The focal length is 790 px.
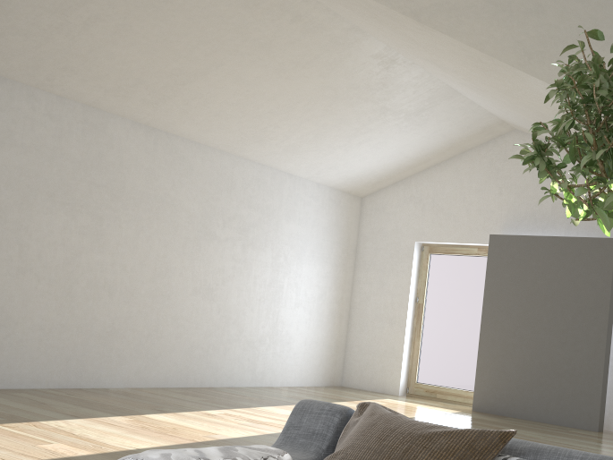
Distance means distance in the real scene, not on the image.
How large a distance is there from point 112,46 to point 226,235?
2972 mm

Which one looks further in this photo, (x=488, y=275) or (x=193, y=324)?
(x=488, y=275)

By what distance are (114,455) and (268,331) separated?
17.7ft

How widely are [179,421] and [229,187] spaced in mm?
3765

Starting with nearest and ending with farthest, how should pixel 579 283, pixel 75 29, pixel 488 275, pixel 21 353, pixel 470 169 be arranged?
pixel 75 29, pixel 21 353, pixel 579 283, pixel 488 275, pixel 470 169

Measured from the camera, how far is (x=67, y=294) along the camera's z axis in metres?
7.88

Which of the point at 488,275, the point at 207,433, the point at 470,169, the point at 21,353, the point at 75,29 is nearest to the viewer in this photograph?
the point at 207,433

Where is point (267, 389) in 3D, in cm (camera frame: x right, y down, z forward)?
(-49, 197, 978)

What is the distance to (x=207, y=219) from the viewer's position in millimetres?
9297

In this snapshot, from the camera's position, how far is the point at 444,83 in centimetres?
883

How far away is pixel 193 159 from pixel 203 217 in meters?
0.67

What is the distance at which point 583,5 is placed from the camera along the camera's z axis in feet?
16.7

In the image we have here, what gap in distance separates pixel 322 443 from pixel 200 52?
568cm

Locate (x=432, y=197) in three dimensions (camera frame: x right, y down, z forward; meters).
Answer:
(1.75, -0.45, 10.95)

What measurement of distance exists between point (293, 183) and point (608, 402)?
15.7 ft

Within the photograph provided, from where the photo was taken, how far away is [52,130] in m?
7.75

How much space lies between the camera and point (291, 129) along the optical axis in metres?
9.25

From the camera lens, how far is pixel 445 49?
6.51m

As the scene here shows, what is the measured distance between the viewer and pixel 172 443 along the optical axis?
5399mm

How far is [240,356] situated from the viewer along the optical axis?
9758 mm

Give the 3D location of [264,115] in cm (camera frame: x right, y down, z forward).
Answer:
(-45, -125, 882)

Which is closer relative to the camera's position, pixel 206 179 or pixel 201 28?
pixel 201 28

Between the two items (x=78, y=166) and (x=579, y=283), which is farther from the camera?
(x=579, y=283)
